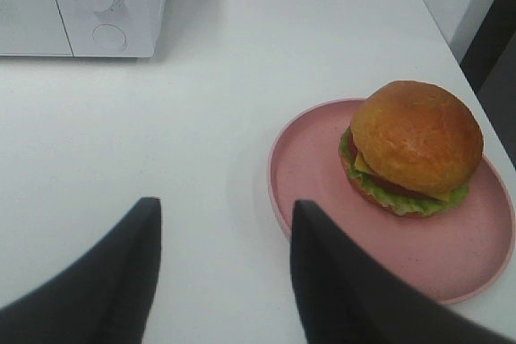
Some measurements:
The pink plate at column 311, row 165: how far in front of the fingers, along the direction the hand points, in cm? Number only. 27.7
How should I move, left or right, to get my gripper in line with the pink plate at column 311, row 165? right
